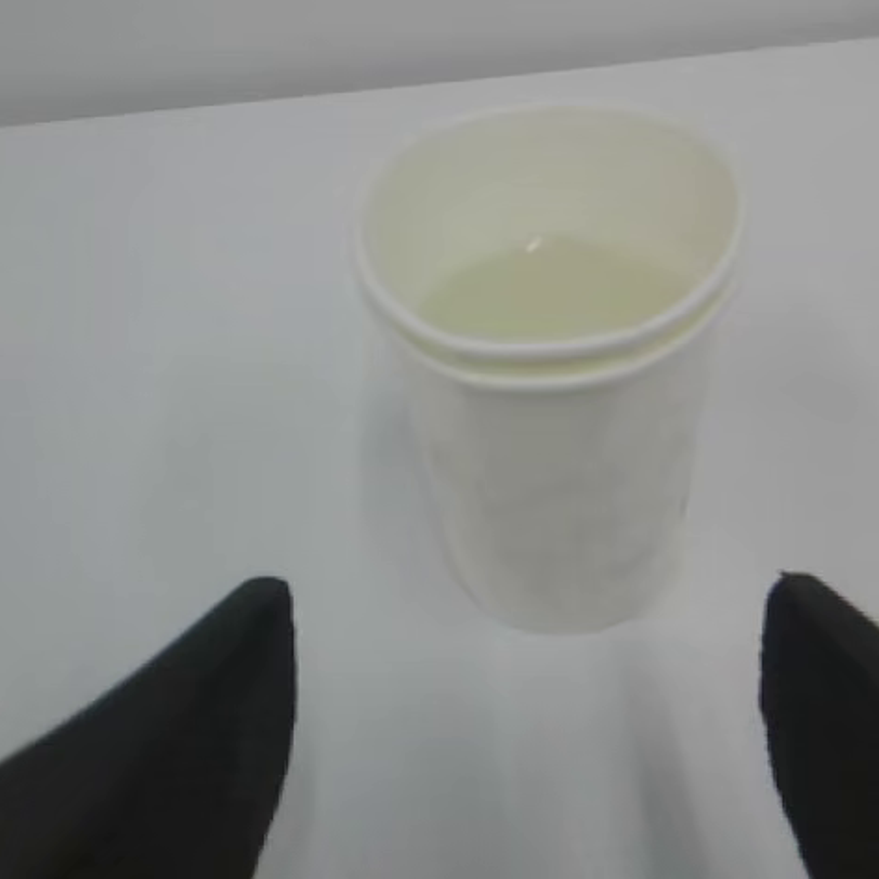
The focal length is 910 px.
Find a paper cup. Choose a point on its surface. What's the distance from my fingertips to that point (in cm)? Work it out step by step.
Where the fingertips would meet: pixel (532, 673), depth ~ 12.0 cm
Paper cup: pixel (549, 398), depth ~ 13.6 cm
Forward = object depth - fingertip depth = 13.6 - 12.0 = 1.6 cm
Right of the fingertips ~ 0.3 cm
Down from the fingertips ~ -3.6 cm
Straight-line distance = sqrt(forward**2 + right**2 + down**2) = sqrt(1.6**2 + 0.3**2 + (-3.6)**2) = 4.0 cm
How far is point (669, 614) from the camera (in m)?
0.193
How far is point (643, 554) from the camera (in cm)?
18.3
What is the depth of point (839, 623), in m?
0.101
